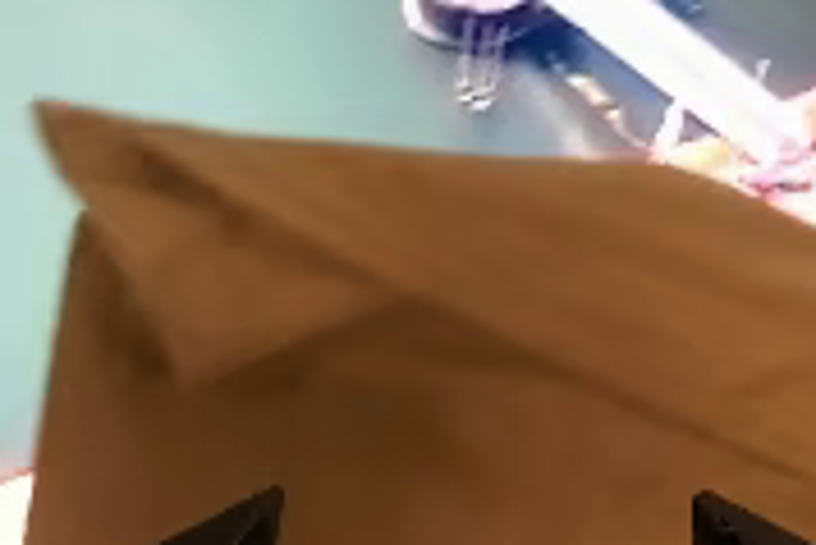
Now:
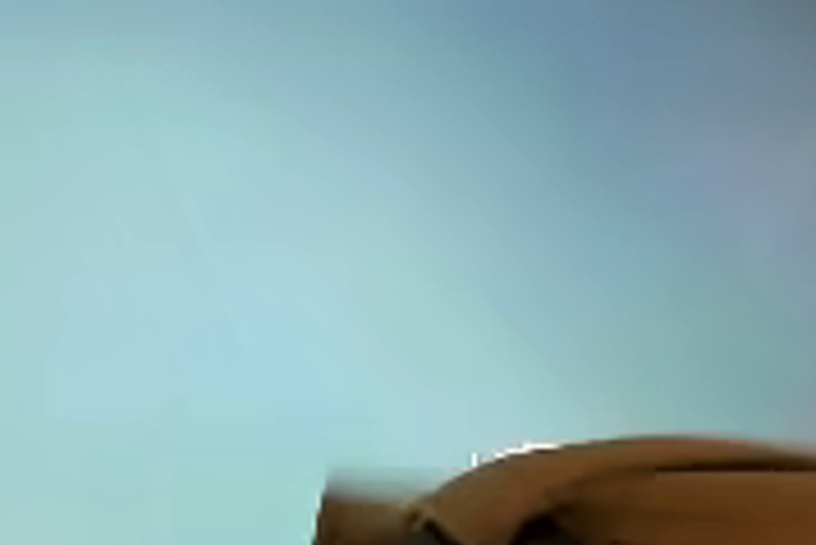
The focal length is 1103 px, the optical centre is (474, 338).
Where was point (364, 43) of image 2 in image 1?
out of view
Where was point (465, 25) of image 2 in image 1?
out of view
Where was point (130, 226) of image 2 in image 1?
out of view
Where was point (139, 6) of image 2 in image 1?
out of view
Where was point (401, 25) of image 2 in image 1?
out of view
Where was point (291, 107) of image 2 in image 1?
out of view
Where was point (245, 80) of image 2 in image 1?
out of view
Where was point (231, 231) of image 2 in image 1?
out of view
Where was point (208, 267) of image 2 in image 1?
out of view
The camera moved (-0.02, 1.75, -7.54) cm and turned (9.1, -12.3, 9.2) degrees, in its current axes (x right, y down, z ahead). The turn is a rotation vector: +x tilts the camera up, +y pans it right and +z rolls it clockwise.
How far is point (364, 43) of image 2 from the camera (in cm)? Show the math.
Same point in image 1: out of view, so can't triangulate
Depth by eye ≈ 38.2 cm
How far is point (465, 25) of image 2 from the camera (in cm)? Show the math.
Same point in image 1: out of view, so can't triangulate
Depth by eye ≈ 39.1 cm
